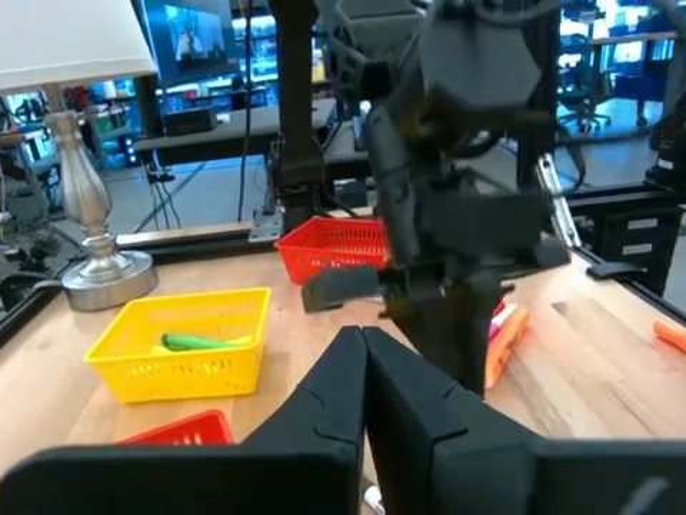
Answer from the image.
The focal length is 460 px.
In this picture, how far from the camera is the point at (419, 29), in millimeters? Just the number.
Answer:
254
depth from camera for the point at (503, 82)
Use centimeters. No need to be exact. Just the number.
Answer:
24
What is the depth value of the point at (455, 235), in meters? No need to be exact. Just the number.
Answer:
0.27
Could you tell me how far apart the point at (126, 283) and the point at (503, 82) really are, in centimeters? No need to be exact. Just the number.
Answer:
53
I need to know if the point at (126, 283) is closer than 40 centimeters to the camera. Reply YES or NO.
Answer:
NO
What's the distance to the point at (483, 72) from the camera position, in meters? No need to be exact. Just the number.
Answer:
0.24
